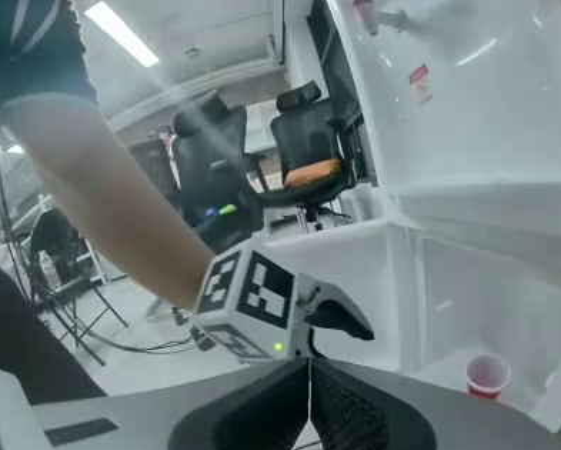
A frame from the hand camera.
Q: Looking at this photo, what's the depth of the cup at (486,377)? Use a full sentence.
A: The picture puts the cup at (486,377) at a depth of 18.9 cm.
Q: the depth at the surface at (196,139)? Use a full sentence.
A: Looking through the camera, the surface at (196,139) is about 117.7 cm away.
Q: checking depth order, the surface at (187,215) or the surface at (474,352) nearer the camera? Use a full sentence.
A: Checking the surface at (187,215) against the surface at (474,352), the one with less depth is the surface at (474,352).
